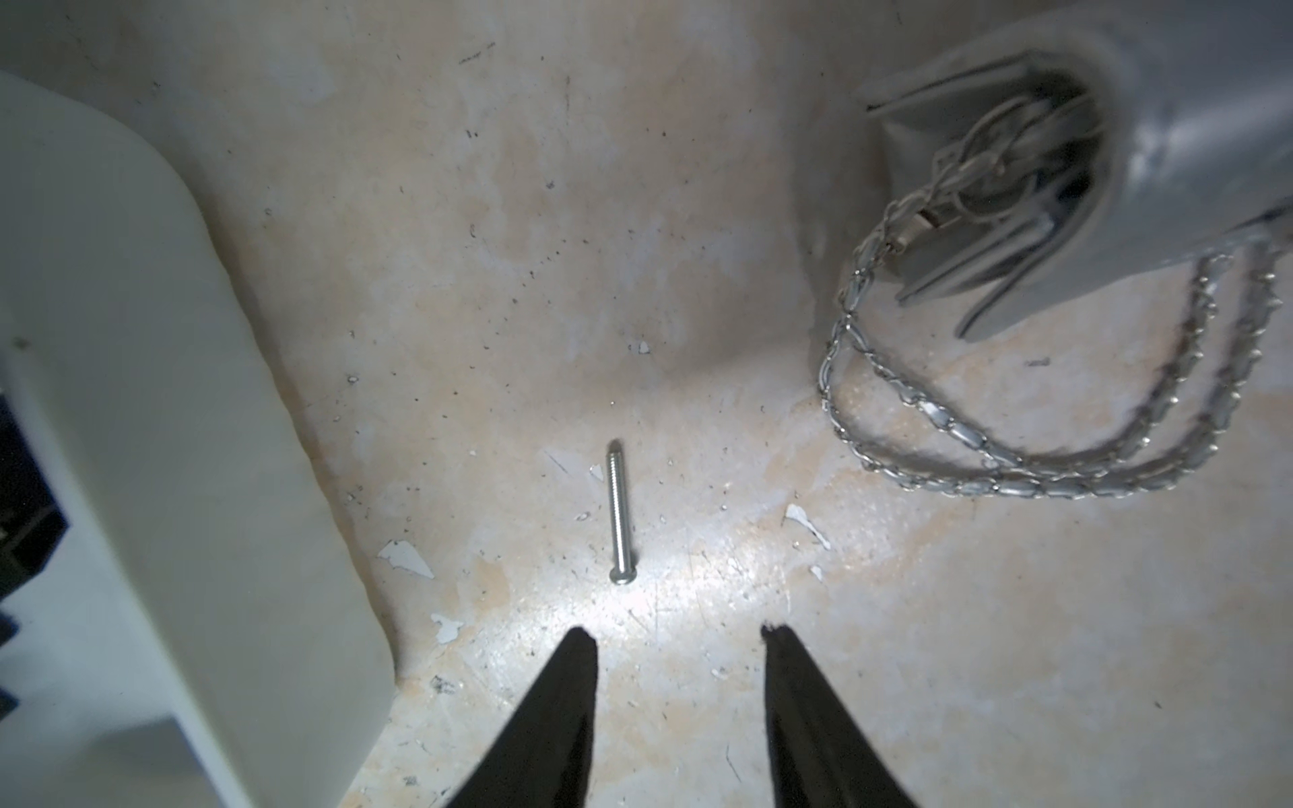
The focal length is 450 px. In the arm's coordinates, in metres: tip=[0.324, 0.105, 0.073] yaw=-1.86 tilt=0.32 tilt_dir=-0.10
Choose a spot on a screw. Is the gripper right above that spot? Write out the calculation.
Screw: at (626, 570)
Spot straight below the gripper: (668, 525)
Offset right in the picture: about -0.014 m
Offset up in the picture: about -0.015 m
Picture right, in the arm's axes = (cos(yaw), sin(yaw)) = (cos(-1.86), sin(-1.86)) = (-0.285, -0.958)
Picture up, in the arm's axes = (-sin(yaw), cos(yaw)) = (0.958, -0.285)
Move = offset right * picture right + offset up * picture up = -0.014 * (-0.285, -0.958) + (-0.015) * (0.958, -0.285) = (-0.010, 0.018) m
Goal = tip + move = (0.324, 0.105) + (-0.010, 0.018) = (0.314, 0.123) m
Length of the move = sqrt((-0.010)^2 + 0.018^2) = 0.021 m
Lined up (within 0.02 m)? 0.021 >= 0.02, so no
